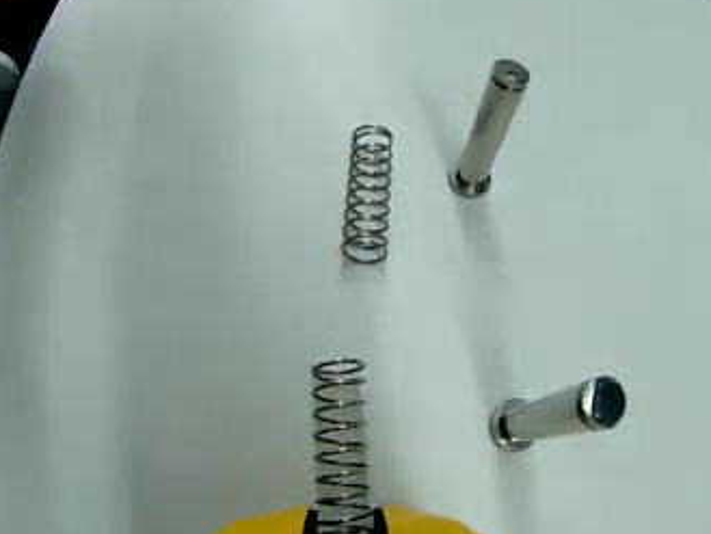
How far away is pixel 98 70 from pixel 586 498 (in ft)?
0.971

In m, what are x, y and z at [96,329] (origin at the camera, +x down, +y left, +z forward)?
(0.022, 0.094, 0.146)

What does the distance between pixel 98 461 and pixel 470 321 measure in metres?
0.136

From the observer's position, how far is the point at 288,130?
18.2cm

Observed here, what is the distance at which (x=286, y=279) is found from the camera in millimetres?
155

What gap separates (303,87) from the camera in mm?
193

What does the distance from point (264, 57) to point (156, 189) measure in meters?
0.085

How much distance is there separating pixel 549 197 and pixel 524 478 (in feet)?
0.354

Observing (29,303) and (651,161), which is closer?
(29,303)

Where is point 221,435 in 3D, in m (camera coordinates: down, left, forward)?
(0.053, 0.042, 0.133)

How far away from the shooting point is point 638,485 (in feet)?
0.413

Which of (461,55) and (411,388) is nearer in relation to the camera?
(411,388)

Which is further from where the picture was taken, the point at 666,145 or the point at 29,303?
the point at 666,145

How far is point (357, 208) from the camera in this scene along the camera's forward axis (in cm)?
16.6

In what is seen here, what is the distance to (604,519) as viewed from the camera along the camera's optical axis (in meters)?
0.122

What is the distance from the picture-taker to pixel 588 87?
7.95 inches

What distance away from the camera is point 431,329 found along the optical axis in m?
0.149

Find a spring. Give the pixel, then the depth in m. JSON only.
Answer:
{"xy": [340, 446], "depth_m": 0.132}
